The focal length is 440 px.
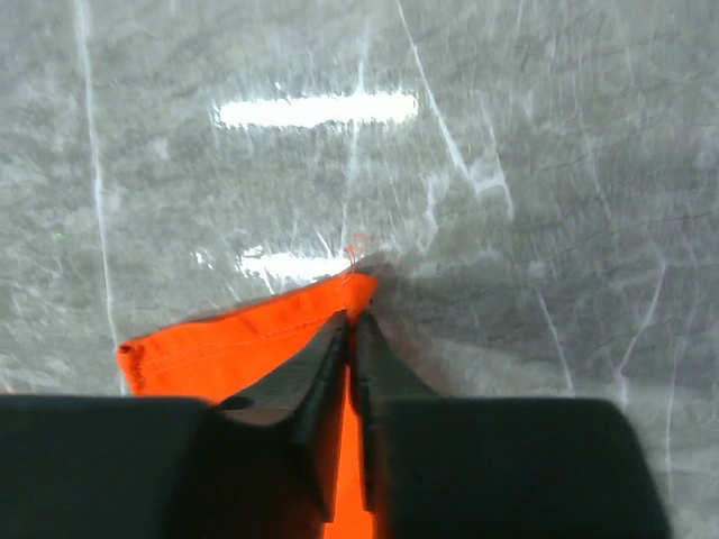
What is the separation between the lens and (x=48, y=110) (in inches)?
7.10

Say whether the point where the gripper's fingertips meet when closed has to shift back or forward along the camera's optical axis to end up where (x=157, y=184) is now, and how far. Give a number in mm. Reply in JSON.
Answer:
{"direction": "forward", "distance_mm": 24}

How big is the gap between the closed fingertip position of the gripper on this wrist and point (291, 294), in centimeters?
3.1

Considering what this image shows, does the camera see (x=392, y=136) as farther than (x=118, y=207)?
No

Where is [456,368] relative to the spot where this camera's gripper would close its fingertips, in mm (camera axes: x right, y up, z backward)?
(36, -17, -3)

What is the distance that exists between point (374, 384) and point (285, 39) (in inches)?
4.15

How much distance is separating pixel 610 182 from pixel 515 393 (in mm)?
74

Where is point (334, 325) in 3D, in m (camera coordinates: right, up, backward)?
(-0.010, -0.017, -0.129)

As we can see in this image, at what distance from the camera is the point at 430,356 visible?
0.508ft

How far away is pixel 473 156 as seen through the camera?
124mm

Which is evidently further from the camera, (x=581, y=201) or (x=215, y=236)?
(x=215, y=236)

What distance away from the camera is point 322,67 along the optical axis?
0.131 meters

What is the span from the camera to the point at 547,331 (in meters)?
0.135

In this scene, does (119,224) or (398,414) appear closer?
(398,414)

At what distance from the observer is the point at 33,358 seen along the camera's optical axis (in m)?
0.263

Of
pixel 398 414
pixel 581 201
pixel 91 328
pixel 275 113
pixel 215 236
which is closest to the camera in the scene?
pixel 398 414

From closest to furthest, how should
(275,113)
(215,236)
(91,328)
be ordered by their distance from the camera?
1. (275,113)
2. (215,236)
3. (91,328)

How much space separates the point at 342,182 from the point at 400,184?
0.065ft

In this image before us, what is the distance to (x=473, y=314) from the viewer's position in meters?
0.143

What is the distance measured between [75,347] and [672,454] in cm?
27.6

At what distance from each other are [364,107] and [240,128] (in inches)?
1.81

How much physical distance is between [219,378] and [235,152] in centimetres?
10.3

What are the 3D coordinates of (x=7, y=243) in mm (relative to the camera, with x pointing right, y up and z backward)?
(-188, 12, -228)

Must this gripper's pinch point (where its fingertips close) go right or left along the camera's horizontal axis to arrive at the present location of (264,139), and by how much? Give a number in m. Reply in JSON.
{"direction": "left", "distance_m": 0.029}

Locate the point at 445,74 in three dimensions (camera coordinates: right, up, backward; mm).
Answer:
(21, 52, -119)

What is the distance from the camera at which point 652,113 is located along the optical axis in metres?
0.105

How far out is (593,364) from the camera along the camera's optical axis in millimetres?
133
